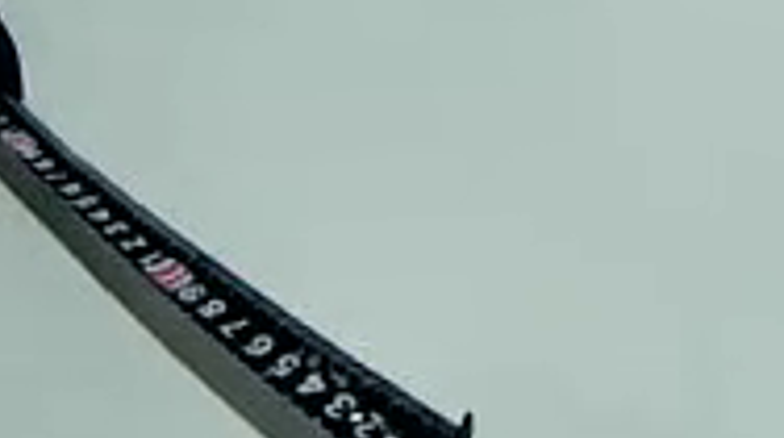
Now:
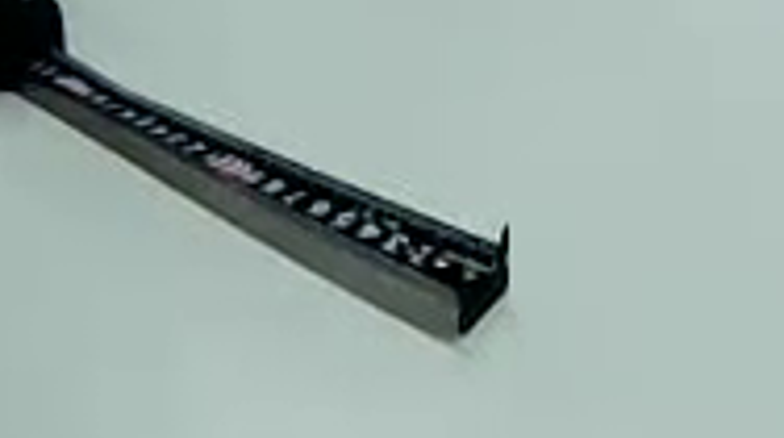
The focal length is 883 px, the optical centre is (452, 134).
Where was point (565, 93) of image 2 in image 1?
[575, 193]
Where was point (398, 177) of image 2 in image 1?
[362, 296]
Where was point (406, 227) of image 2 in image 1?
[356, 386]
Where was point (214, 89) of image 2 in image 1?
[174, 156]
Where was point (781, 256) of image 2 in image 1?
out of view
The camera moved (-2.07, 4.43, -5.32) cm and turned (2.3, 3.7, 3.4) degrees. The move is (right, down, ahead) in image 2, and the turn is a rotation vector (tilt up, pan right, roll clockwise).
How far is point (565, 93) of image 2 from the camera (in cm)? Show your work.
Same point in image 1: (575, 193)
Lens distortion: small
Corrected for the turn = (575, 193) rotated by (-2.3, -3.7, -3.4) degrees = (522, 222)
Disparity in y = 222 - 93 = 129 px
Pixels from centre = 222 - 134 = 88 px
Depth = (focal length * move down - pixels from centre * move ahead) / disparity = (883 * 4.43 - 88 * (-5.32)) / 129 = (3911.69 - (-468.16)) / 129 = 4379.85 / 129 = 34.0 cm
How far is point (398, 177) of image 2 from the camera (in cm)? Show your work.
Same point in image 1: (362, 296)
Lens distortion: small
Corrected for the turn = (362, 296) rotated by (-2.3, -3.7, -3.4) degrees = (314, 341)
Disparity in y = 341 - 177 = 164 px
Pixels from centre = 341 - 134 = 207 px
Depth = (focal length * move down - pixels from centre * move ahead) / disparity = (883 * 4.43 - 207 * (-5.32)) / 164 = (3911.69 - (-1101.24)) / 164 = 5012.93 / 164 = 30.6 cm
